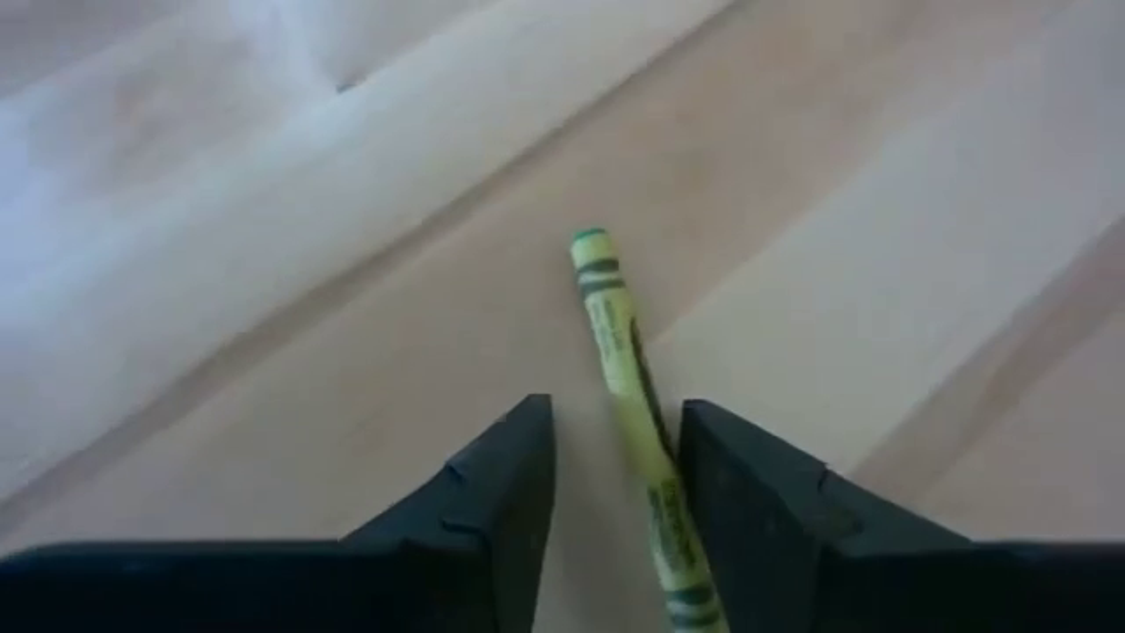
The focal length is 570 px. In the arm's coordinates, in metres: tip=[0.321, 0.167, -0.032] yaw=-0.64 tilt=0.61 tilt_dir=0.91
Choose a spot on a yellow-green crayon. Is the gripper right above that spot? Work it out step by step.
Yellow-green crayon: pixel (619, 371)
Going straight down, the gripper lands at: (620, 421)
Offset right in the picture: about -0.002 m
Offset up in the picture: about 0.005 m
Picture right, in the arm's axes = (cos(yaw), sin(yaw)) = (cos(-0.64), sin(-0.64)) = (0.802, -0.597)
Picture up, in the arm's axes = (-sin(yaw), cos(yaw)) = (0.597, 0.802)
Move = offset right * picture right + offset up * picture up = -0.002 * (0.802, -0.597) + 0.005 * (0.597, 0.802) = (0.001, 0.005) m
Goal = tip + move = (0.321, 0.167) + (0.001, 0.005) = (0.322, 0.172) m
Distance to move = sqrt(0.001^2 + 0.005^2) = 0.005 m
Lined up (within 0.02 m)? 0.005 < 0.02, so yes
